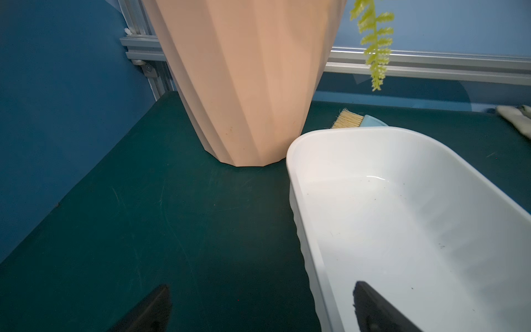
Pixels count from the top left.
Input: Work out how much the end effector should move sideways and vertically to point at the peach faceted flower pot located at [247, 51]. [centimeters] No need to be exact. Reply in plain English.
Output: Relative to where the gripper currently aims, the peach faceted flower pot located at [247, 51] lies 1 cm to the left and 10 cm up.
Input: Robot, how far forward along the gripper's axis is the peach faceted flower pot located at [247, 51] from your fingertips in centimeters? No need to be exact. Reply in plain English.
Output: Along where the gripper points, the separation between its tips and the peach faceted flower pot located at [247, 51] is 10 cm.
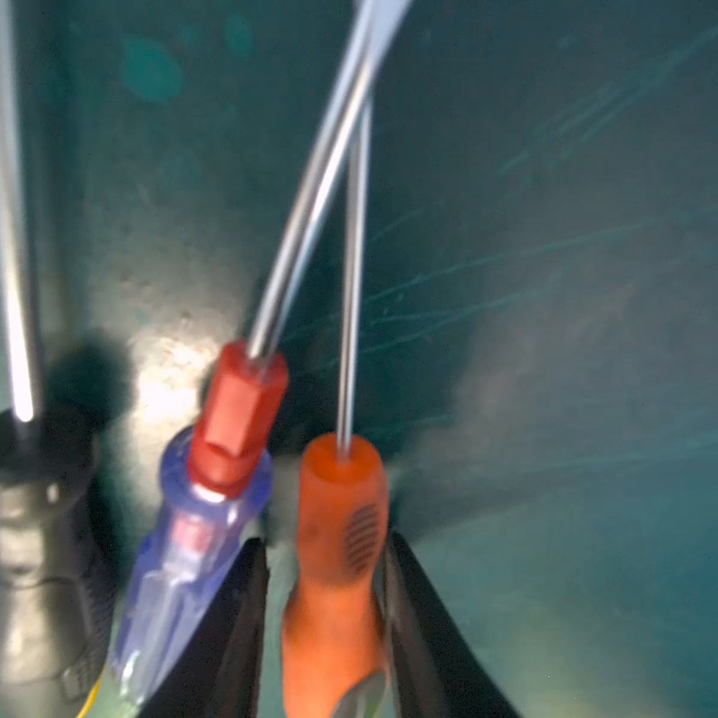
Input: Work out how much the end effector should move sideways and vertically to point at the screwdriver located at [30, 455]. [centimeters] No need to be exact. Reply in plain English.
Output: Relative to where the gripper currently aims, the screwdriver located at [30, 455] lies 5 cm to the left and 4 cm up.
